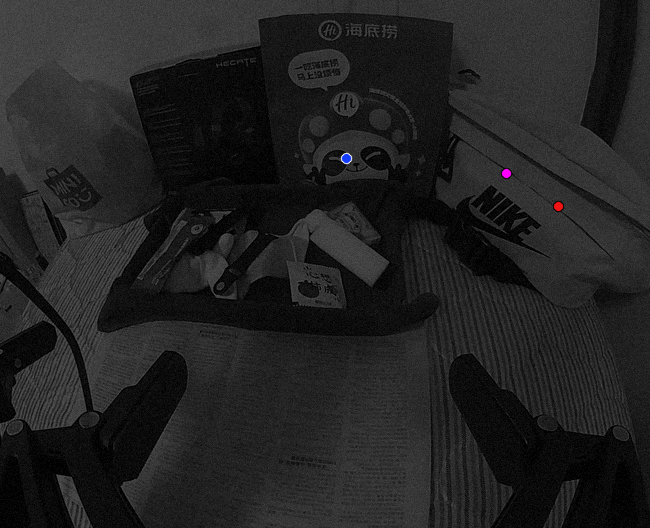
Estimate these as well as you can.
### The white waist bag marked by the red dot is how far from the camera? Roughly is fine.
approximately 26cm

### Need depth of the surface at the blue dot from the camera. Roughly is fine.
approximately 40cm

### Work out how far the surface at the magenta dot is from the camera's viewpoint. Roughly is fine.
approximately 31cm

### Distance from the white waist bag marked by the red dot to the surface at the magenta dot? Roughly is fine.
approximately 8cm

